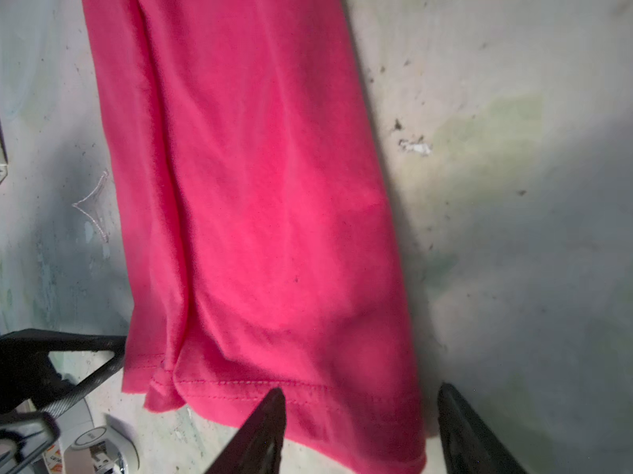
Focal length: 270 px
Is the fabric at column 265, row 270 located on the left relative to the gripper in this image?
Yes

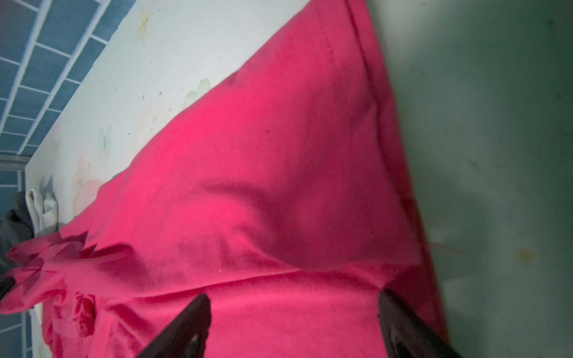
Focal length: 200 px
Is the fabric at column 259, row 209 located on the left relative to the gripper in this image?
Yes

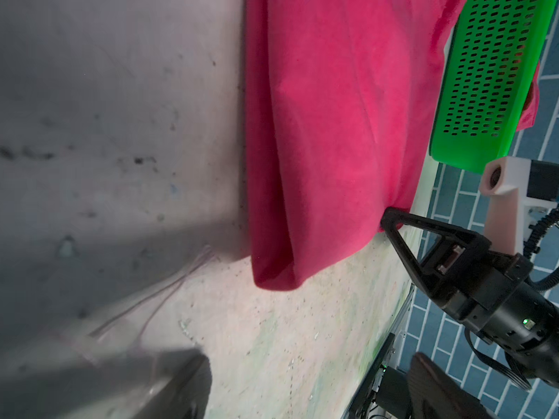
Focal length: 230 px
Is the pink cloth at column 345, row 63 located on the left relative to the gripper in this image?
No

